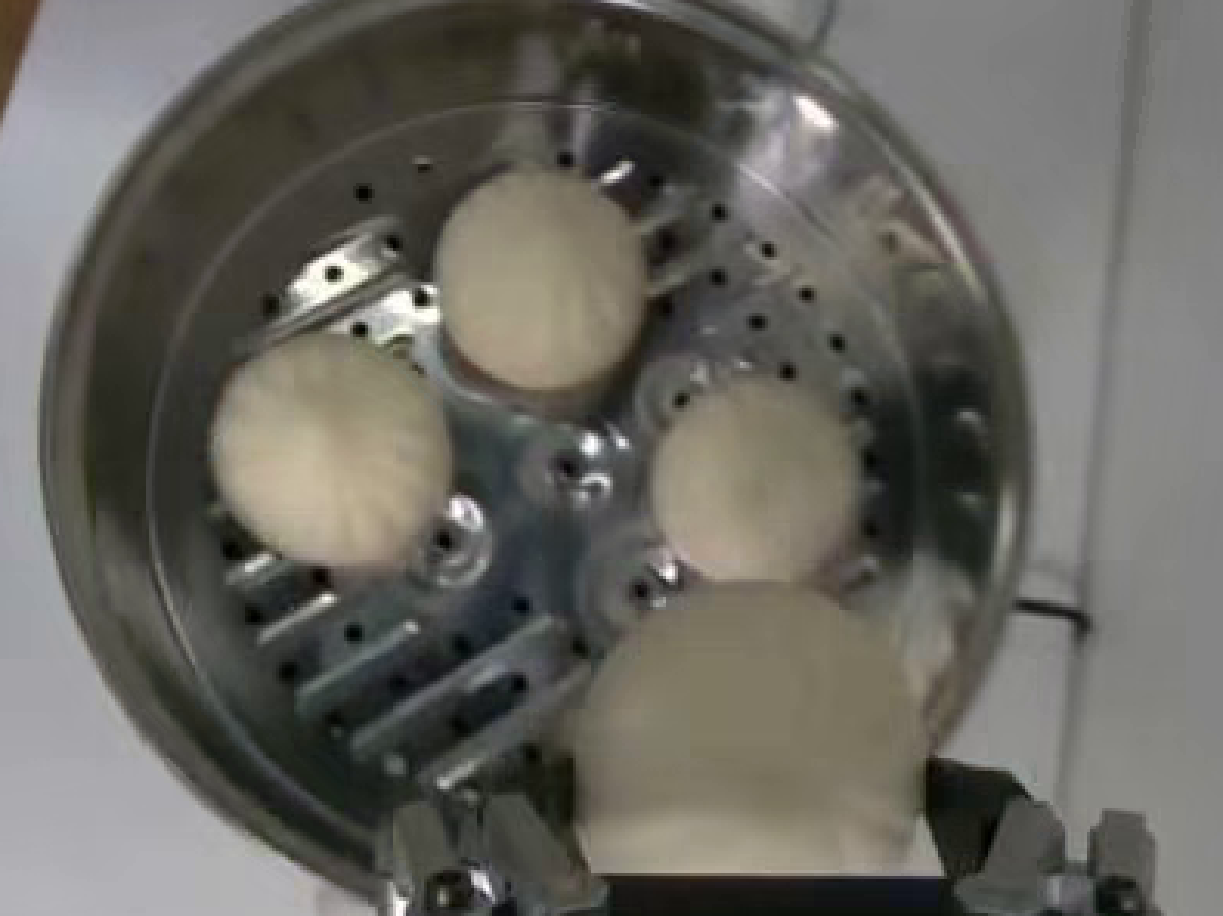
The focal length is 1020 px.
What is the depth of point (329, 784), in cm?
32.6
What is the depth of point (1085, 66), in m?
0.622
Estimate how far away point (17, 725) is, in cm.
45.2
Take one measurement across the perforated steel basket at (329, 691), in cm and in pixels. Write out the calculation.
Actual size ~ 28.7 cm
Edge pixels: (50, 516), (985, 272)
Size in pixels = sqrt((985 - 50)**2 + (516 - 272)**2) = 966 px
